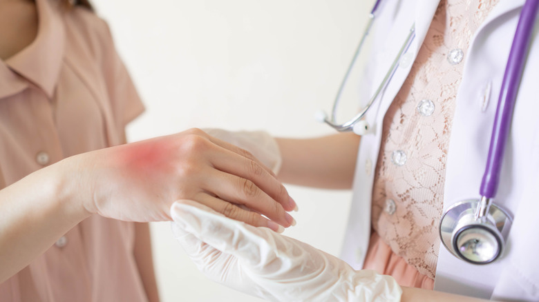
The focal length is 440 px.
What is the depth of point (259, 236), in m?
0.292
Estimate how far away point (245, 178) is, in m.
0.325
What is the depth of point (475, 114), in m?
0.309
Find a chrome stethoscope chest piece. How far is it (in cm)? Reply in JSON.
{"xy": [475, 232], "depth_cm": 28.9}
